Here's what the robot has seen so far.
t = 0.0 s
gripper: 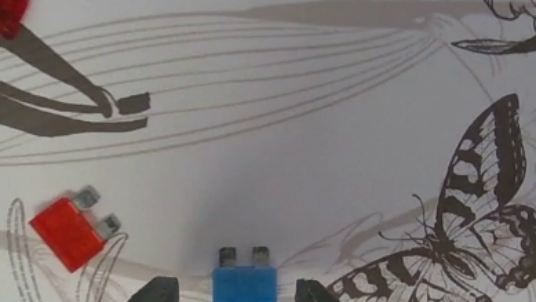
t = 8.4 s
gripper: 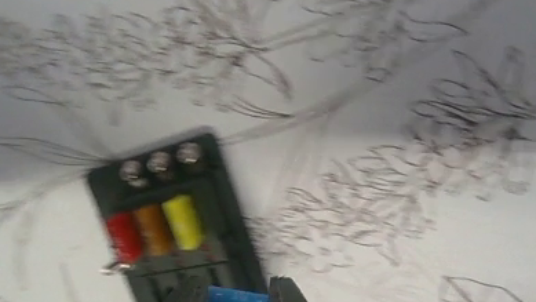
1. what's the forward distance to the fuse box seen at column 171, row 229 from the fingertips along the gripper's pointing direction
50 mm
